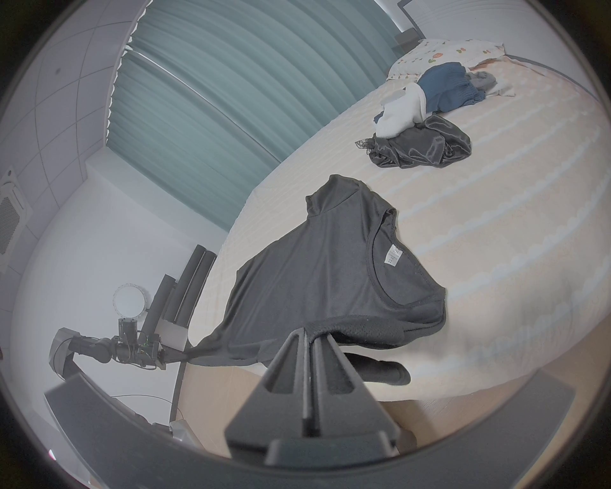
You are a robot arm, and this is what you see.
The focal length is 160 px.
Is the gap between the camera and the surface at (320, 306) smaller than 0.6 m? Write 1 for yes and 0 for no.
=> 1
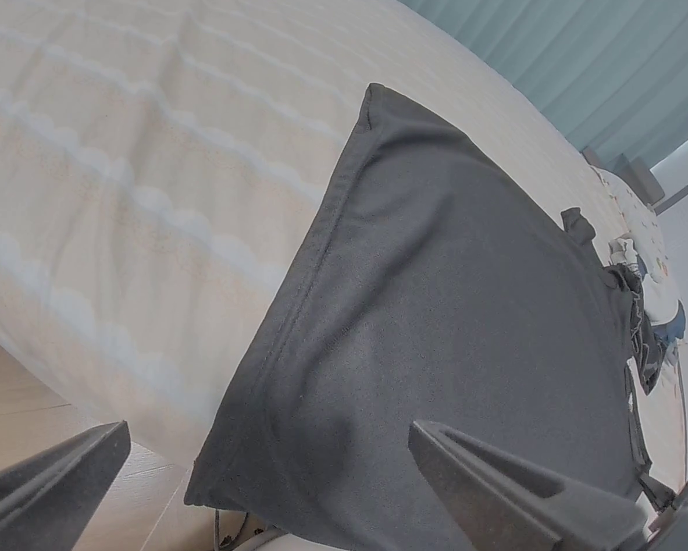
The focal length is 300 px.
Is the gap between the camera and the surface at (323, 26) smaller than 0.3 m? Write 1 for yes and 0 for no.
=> 0
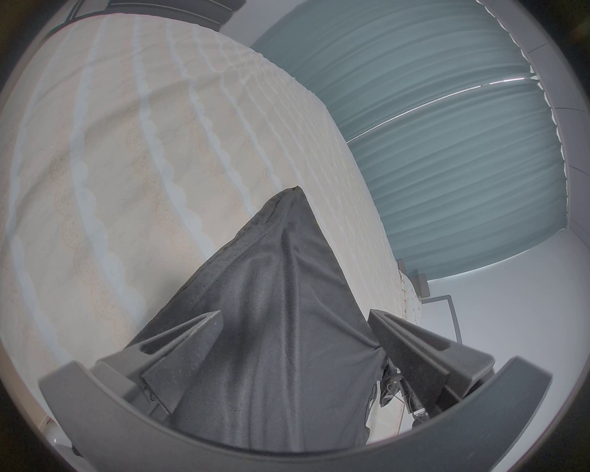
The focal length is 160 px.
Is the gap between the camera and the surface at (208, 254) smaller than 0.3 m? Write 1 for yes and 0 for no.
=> 1
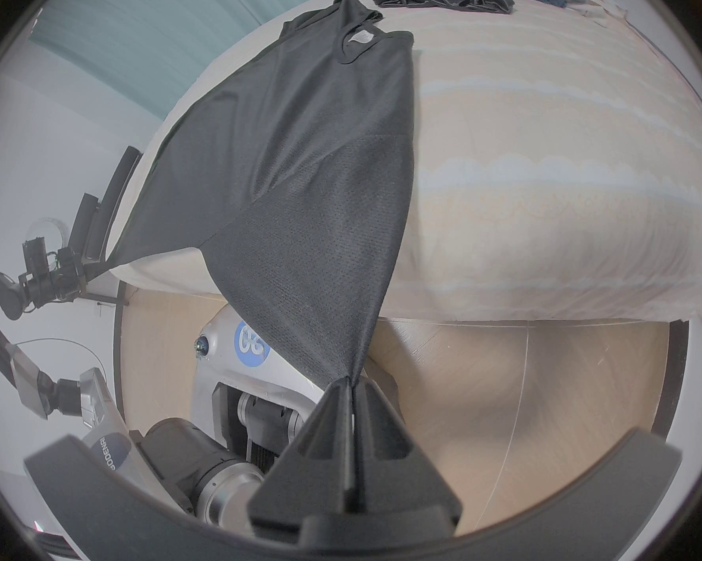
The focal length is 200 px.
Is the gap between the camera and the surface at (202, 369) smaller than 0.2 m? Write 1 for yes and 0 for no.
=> 0
